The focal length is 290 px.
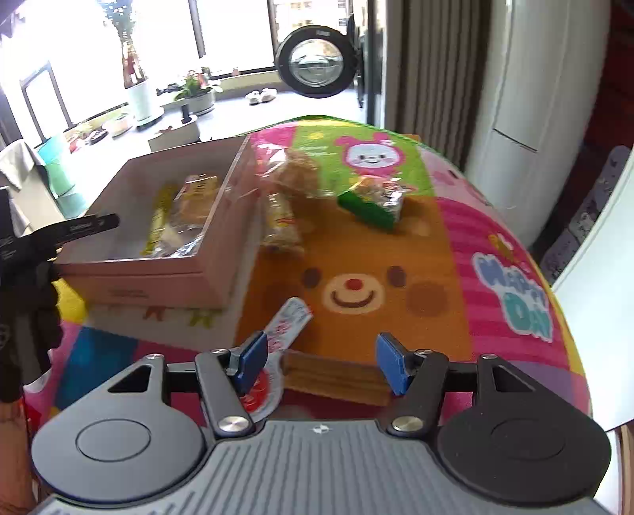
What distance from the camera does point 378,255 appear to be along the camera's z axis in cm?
28.0

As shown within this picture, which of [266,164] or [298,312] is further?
[266,164]

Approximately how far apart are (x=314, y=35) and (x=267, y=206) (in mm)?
1687

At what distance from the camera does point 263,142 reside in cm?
45.3

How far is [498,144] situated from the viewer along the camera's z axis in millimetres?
660

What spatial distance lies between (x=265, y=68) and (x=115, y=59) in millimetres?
1697

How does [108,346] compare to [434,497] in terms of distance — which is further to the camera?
[108,346]

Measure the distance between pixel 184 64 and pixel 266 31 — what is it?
2.682 feet

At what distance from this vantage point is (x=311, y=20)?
6.235ft

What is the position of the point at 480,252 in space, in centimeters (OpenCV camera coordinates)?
(17.0, -1.6, 28.3)

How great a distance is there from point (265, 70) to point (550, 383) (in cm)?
289.8

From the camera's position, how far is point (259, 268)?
0.28 m

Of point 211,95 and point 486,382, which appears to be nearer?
point 486,382

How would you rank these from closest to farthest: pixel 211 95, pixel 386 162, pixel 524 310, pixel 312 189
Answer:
1. pixel 524 310
2. pixel 312 189
3. pixel 386 162
4. pixel 211 95

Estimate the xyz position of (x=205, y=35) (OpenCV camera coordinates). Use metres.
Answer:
(-1.058, -2.127, 1.939)

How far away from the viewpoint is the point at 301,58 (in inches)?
59.59

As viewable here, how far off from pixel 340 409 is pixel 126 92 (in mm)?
2892

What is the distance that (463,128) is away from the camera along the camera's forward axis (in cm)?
83.0

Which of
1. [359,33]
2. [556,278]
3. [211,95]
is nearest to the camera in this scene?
[556,278]

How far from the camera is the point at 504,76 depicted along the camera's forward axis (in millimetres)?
529

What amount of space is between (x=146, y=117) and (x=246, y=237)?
105.32 inches

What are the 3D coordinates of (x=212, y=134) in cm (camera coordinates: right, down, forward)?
(-74.0, -91.4, 180.4)

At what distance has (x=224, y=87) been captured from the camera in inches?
89.53
